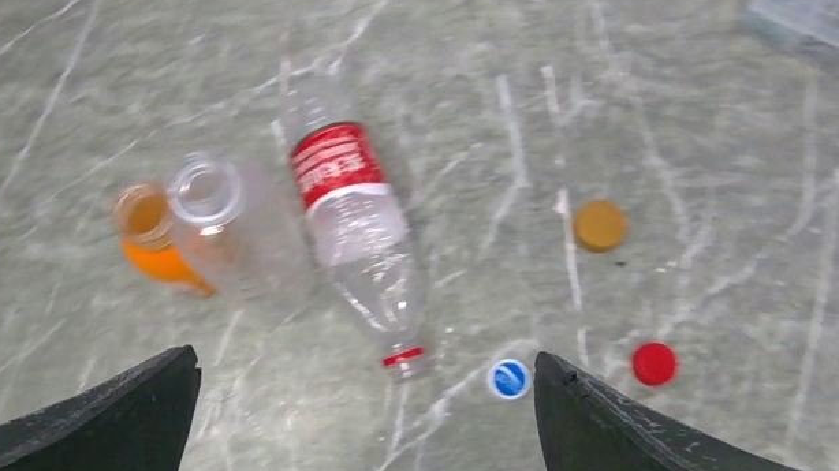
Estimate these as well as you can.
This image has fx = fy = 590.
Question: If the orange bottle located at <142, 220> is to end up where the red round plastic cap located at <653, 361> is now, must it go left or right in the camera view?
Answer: right

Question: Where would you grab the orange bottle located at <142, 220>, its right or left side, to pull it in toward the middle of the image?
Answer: right

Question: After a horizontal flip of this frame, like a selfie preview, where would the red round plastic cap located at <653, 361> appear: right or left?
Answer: left

